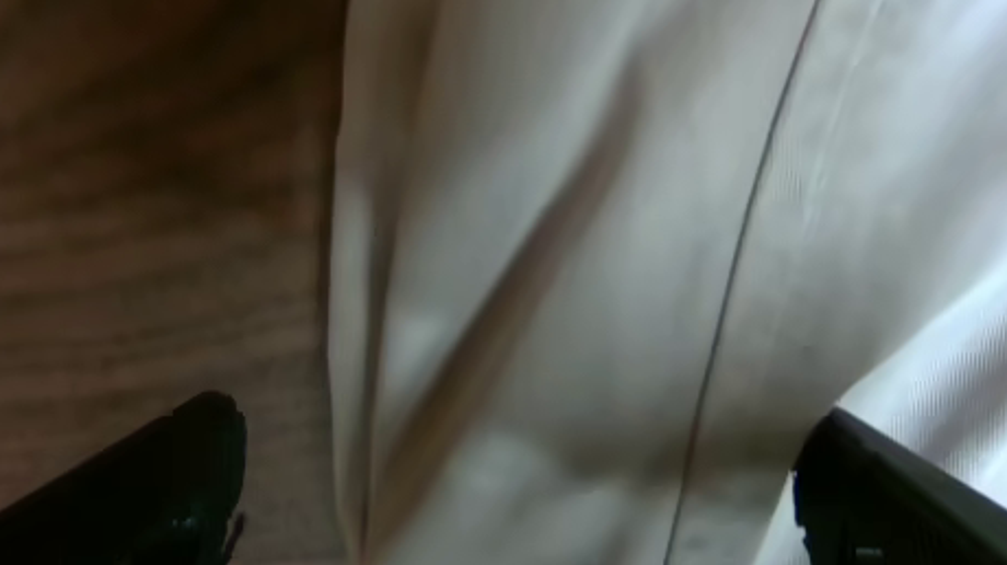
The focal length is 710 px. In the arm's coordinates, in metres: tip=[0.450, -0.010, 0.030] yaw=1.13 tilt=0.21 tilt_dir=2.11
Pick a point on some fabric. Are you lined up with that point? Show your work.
Fabric: at (782, 147)
Going straight down, the gripper lands at: (499, 325)
Gap right in the picture: about 0.049 m
Gap up in the picture: about 0.030 m
Picture right, in the arm's axes = (cos(yaw), sin(yaw)) = (cos(1.13), sin(1.13)) = (0.427, 0.904)
Picture up, in the arm's axes = (-sin(yaw), cos(yaw)) = (-0.904, 0.427)
Move = gap right * picture right + gap up * picture up = 0.049 * (0.427, 0.904) + 0.030 * (-0.904, 0.427) = (-0.006, 0.057) m
Target = tip + move = (0.450, -0.010) + (-0.006, 0.057) = (0.444, 0.047) m
Distance to move = sqrt((-0.006)^2 + 0.057^2) = 0.057 m
Lined up (within 0.02 m)? 0.057 >= 0.02, so no
